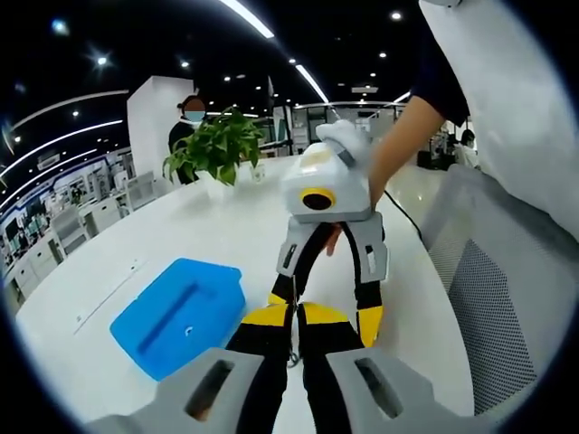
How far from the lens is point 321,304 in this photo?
22.1cm

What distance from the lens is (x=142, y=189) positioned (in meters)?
1.927

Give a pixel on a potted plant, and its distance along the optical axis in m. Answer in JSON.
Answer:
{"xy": [218, 149], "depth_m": 0.562}

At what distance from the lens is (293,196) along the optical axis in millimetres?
150

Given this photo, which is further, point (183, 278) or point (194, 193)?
point (194, 193)

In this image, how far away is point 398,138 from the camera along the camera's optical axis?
197mm

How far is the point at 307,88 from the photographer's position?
442.8 cm

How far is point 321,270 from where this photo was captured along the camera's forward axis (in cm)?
28.0

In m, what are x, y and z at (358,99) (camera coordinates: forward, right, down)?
(4.739, 1.969, -3.595)

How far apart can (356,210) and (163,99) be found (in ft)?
11.786

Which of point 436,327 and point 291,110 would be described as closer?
point 436,327

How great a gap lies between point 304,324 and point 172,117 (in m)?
3.594

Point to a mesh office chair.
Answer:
[494, 306]

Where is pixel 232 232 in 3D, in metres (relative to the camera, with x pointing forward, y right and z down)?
(0.428, -0.141, 0.035)

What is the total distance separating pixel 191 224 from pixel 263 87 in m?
5.005

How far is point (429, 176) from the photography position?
3757 millimetres

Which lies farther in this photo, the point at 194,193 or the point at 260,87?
the point at 260,87

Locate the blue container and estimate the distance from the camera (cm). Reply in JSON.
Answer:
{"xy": [182, 313], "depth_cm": 21.0}

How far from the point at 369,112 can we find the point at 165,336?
20.423ft

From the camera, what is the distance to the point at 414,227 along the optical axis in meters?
0.353
